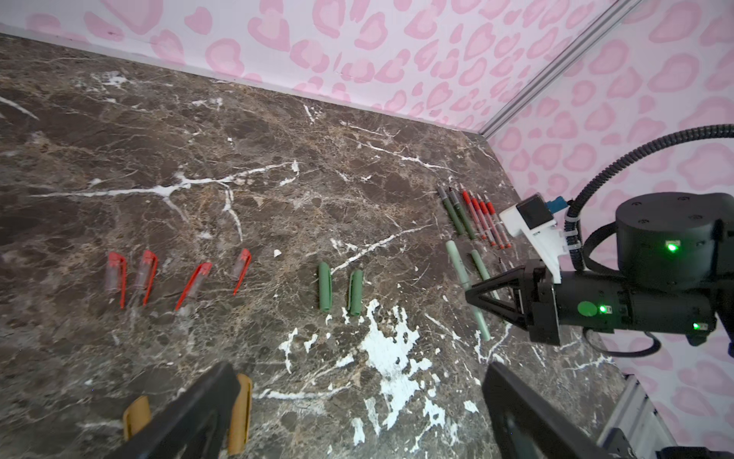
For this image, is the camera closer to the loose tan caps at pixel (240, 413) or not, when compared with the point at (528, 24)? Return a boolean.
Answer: True
